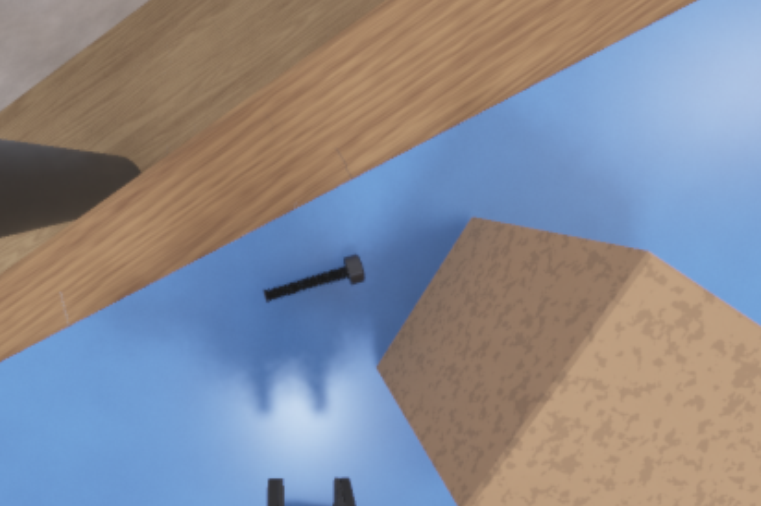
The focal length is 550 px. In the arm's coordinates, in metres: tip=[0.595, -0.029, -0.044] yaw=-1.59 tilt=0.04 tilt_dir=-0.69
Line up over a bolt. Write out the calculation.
Bolt: pixel (322, 279)
Where the gripper would land: (300, 439)
Offset right in the image: about 0.006 m
Offset up in the image: about 0.060 m
Image right, in the arm's axes = (cos(yaw), sin(yaw)) = (cos(-1.59), sin(-1.59)) = (-0.019, -1.000)
Image up, in the arm's axes = (-sin(yaw), cos(yaw)) = (1.000, -0.019)
Move = offset right * image right + offset up * image up = 0.006 * (-0.019, -1.000) + 0.060 * (1.000, -0.019) = (0.060, -0.007) m
Target = tip + move = (0.595, -0.029) + (0.060, -0.007) = (0.655, -0.036) m
Distance to move = sqrt(0.060^2 + (-0.007)^2) = 0.060 m
Already lined up (within 0.02 m)? 0.060 >= 0.02, so no
